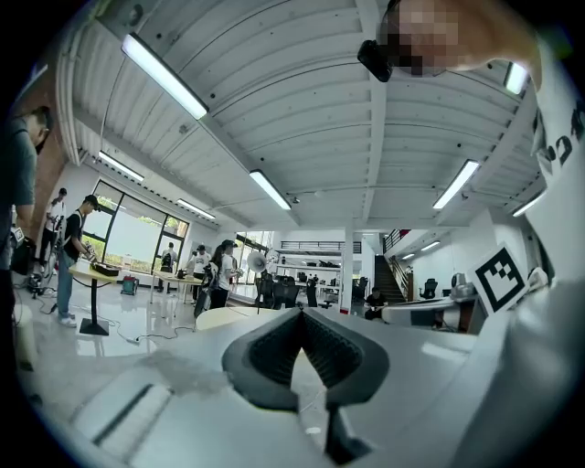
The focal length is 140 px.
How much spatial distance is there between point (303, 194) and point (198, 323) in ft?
7.932

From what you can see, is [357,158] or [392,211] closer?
[357,158]

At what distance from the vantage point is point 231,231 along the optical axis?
437.5 centimetres

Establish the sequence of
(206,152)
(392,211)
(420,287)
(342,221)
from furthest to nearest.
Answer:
(420,287)
(342,221)
(392,211)
(206,152)

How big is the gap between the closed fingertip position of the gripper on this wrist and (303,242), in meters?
5.118

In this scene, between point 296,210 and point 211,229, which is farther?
point 211,229

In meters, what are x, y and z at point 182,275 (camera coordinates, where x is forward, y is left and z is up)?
(2.041, 2.050, -0.701)

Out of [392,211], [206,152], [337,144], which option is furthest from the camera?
[392,211]

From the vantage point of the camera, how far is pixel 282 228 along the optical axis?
12.682 feet

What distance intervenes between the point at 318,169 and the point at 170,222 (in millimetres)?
4420

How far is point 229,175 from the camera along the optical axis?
2.177m

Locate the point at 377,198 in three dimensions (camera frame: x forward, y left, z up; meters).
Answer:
(2.323, -1.544, 0.718)

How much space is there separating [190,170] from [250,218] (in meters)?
2.086

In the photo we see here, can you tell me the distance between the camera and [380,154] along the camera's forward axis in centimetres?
128.3

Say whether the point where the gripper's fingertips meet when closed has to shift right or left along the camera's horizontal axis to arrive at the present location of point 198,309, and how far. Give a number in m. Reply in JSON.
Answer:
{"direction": "left", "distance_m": 1.270}

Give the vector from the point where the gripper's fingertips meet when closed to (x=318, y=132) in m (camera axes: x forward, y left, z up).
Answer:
(1.216, -0.248, 1.223)

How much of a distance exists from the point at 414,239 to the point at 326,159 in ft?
12.841

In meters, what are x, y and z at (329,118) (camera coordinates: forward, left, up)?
(1.140, -0.347, 1.220)

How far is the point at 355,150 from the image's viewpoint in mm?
1471

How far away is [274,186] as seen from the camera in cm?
195.3

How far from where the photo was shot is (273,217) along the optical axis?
3.675 metres

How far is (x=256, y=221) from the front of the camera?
4.131m

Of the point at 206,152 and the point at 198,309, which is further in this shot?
the point at 206,152

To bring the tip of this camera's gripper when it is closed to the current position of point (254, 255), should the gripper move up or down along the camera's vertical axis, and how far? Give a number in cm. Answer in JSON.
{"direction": "down", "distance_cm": 6.4}

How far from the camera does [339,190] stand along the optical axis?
229.3 cm

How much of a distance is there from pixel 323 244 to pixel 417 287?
3876mm

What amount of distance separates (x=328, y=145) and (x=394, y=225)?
2.483m
